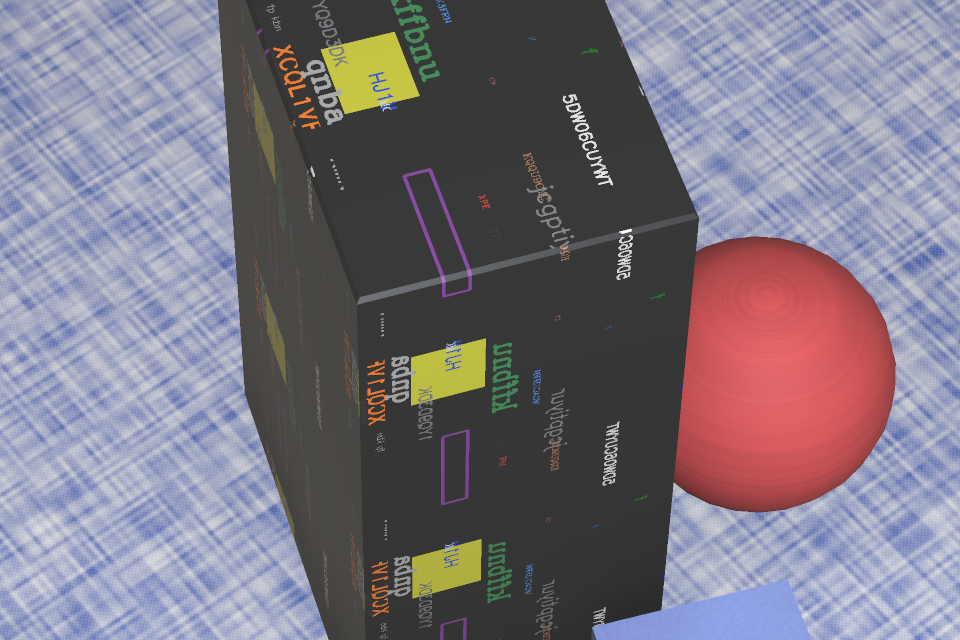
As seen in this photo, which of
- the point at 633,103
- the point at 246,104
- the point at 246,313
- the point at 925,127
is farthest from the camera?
the point at 925,127

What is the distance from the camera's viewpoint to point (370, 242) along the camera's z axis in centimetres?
66.2

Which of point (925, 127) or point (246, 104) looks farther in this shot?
point (925, 127)

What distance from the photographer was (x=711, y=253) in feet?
2.614

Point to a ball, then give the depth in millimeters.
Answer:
(779, 376), 778 millimeters

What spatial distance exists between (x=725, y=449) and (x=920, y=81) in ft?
0.460

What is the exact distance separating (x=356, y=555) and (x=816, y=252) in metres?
0.129

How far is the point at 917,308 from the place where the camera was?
33.50 inches

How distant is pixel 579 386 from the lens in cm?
69.8

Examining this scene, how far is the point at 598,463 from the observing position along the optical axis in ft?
2.366

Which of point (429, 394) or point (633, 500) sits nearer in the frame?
point (429, 394)

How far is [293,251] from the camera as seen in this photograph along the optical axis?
71.2cm

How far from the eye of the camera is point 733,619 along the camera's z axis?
759 millimetres

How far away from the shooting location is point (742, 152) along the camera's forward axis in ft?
2.869

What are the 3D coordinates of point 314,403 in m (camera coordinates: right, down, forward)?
(-0.031, 0.016, 0.734)

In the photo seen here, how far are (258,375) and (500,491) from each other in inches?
4.00

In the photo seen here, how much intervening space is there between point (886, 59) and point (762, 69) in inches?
1.12

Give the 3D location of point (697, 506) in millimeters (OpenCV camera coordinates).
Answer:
(46, 39, 821)
